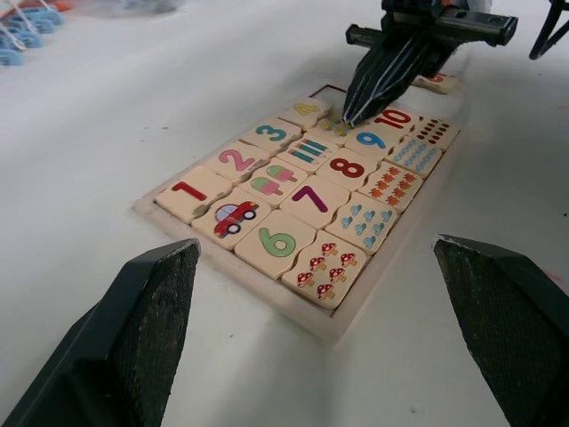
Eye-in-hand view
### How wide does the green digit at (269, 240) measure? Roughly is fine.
Just about 0.02 metres.

